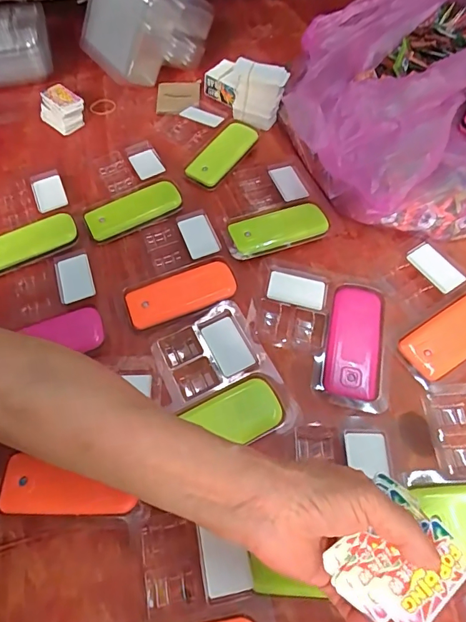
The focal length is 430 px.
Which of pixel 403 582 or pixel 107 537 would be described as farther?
pixel 107 537

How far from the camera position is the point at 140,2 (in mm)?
501

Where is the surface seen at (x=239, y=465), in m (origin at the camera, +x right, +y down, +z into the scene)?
(0.003, 0.087, 0.247)

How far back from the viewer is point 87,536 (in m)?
0.320

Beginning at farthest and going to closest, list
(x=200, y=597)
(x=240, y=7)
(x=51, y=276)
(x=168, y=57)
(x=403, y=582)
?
(x=240, y=7) → (x=168, y=57) → (x=51, y=276) → (x=200, y=597) → (x=403, y=582)

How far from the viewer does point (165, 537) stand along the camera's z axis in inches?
12.44

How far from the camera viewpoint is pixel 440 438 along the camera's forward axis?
34.7cm

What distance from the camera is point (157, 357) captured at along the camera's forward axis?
38.5 centimetres

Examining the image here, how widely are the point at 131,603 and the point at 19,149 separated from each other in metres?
0.502

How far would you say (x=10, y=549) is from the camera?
0.317m

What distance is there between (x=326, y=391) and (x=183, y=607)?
7.39 inches

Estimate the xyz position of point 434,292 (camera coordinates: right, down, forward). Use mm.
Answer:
(198, -19, 427)

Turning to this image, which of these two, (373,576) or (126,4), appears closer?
(373,576)

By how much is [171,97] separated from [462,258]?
431mm

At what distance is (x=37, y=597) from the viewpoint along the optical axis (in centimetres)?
30.4

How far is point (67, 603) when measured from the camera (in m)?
0.303

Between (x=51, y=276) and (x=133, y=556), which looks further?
(x=51, y=276)

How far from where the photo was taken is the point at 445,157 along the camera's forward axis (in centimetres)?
42.3

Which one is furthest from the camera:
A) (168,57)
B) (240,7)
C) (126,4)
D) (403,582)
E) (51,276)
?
(240,7)

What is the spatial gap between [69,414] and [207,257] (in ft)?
0.726

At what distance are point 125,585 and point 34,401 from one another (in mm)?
154

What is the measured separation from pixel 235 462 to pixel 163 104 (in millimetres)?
512

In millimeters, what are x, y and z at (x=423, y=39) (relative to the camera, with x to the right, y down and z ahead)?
(237, -339, 524)
